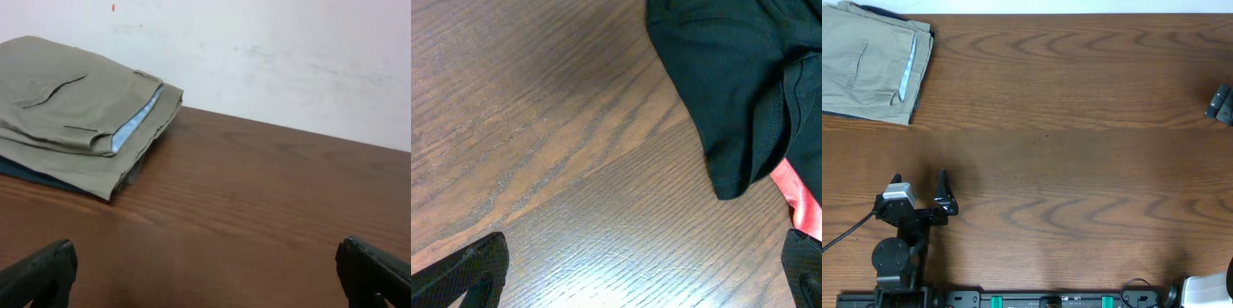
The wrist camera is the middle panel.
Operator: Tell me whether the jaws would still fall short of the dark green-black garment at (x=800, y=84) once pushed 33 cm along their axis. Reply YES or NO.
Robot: NO.
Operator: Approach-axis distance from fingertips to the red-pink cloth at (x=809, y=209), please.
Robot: It's 13.6 cm.
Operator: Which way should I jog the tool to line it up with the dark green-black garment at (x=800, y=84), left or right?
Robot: Right!
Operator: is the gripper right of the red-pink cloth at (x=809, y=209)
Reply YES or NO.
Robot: NO.
